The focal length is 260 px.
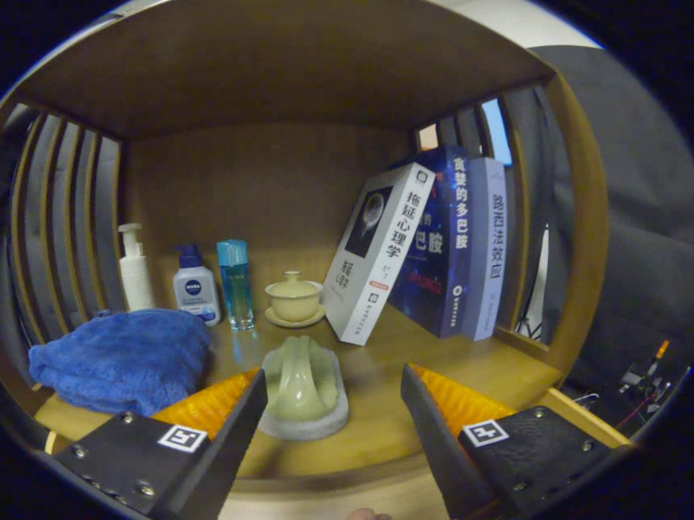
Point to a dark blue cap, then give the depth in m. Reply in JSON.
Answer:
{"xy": [189, 258], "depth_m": 0.322}

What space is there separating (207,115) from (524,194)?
448mm

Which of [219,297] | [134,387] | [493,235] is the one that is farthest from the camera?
[219,297]

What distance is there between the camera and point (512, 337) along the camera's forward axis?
0.261 metres

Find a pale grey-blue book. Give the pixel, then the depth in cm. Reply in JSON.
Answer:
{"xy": [487, 250], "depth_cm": 26.4}

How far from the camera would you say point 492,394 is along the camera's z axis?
0.598ft

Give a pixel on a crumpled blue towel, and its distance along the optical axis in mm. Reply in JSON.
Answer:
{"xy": [123, 359], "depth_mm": 135}

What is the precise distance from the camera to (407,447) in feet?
0.445

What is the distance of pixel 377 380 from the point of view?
0.226 metres

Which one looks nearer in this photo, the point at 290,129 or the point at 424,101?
the point at 424,101

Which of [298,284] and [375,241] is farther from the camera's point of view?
[298,284]

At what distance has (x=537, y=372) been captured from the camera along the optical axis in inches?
7.82

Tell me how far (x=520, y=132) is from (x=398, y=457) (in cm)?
37.3

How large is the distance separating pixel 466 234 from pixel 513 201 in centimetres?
7.4

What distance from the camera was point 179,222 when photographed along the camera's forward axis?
0.369 metres

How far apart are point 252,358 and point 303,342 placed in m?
0.110

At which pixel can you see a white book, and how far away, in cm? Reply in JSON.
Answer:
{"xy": [377, 253], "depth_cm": 28.4}

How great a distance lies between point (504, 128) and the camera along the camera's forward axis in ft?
0.773

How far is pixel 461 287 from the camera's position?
0.951 ft

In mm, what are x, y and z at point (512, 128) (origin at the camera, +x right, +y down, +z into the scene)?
(195, -178, 225)

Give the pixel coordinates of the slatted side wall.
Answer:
(55, 220)

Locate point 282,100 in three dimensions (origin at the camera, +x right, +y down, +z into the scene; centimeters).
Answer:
(-8.8, -26.5, 30.5)

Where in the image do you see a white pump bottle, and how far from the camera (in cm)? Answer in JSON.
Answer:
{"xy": [135, 268], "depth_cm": 28.8}
